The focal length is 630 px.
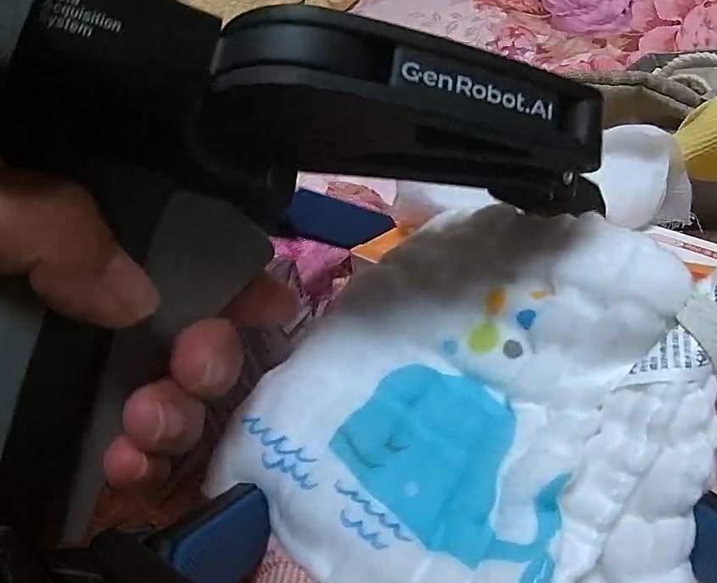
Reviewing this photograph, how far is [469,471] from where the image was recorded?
0.434 feet

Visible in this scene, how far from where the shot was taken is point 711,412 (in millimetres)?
124

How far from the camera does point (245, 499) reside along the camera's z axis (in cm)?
12.8

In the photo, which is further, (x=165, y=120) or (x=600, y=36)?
(x=600, y=36)

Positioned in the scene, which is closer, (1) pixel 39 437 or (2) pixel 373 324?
(1) pixel 39 437

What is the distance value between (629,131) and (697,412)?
0.126 m

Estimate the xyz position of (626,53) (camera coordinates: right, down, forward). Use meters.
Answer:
(0.227, -0.215, 0.491)

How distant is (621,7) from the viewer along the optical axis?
1.682 ft

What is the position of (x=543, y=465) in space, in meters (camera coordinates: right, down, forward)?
(0.040, 0.038, 0.129)

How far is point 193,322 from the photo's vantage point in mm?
153

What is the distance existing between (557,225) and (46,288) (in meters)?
0.123

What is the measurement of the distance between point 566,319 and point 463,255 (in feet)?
0.121

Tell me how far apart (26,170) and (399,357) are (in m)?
0.098

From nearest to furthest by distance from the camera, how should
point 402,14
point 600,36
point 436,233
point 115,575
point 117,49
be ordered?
point 115,575
point 117,49
point 436,233
point 600,36
point 402,14

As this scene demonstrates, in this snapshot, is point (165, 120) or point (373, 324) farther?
point (373, 324)

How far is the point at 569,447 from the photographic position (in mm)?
130

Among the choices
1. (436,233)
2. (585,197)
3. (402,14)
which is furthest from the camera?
(402,14)

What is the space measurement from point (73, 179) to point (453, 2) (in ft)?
1.805

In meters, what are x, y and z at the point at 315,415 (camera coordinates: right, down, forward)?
(-0.010, 0.029, 0.145)

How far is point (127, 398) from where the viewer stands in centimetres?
14.4

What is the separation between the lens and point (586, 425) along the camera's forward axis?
13.1 centimetres

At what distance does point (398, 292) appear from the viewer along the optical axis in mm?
169
